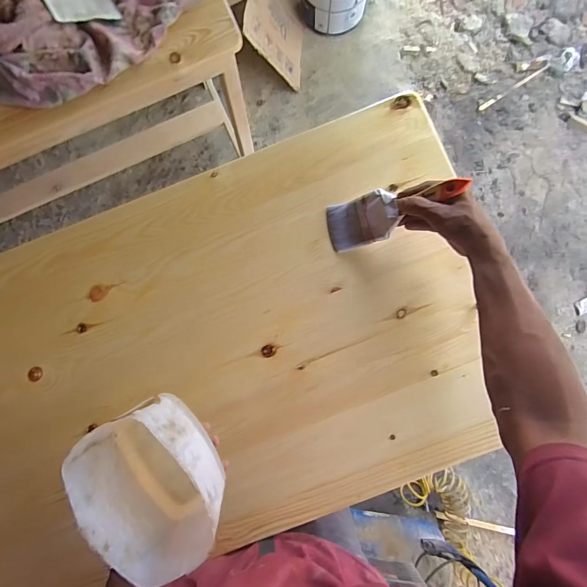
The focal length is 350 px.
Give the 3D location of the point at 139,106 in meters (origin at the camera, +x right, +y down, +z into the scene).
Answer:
(-0.328, -0.392, 0.751)

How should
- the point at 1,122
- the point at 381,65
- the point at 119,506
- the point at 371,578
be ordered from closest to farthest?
the point at 119,506
the point at 371,578
the point at 1,122
the point at 381,65

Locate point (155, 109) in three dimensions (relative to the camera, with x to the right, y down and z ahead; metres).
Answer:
(-0.569, -0.749, 1.455)

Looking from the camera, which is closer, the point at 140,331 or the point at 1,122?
the point at 140,331

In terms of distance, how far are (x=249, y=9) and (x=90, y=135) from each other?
0.785 meters

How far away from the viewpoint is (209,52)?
2.266 ft

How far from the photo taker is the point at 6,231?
1.414 meters

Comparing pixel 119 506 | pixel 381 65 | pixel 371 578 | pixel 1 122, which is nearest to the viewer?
pixel 119 506

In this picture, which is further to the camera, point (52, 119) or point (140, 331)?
point (52, 119)

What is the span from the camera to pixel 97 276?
1.931 ft

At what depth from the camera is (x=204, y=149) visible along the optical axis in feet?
4.786

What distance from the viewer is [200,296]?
0.593 meters

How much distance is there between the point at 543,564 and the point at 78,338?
0.639 m

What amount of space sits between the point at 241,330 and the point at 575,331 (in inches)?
60.71

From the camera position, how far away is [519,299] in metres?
0.407

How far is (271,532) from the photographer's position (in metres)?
0.526

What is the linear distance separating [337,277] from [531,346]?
0.940 ft

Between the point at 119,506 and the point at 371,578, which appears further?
the point at 371,578

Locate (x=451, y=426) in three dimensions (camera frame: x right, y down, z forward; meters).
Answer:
(0.244, 0.208, 0.547)

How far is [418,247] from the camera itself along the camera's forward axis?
581 millimetres

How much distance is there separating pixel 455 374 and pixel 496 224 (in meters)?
1.214

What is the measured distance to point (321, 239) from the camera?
0.594m

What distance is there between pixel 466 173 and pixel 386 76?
1.642 ft
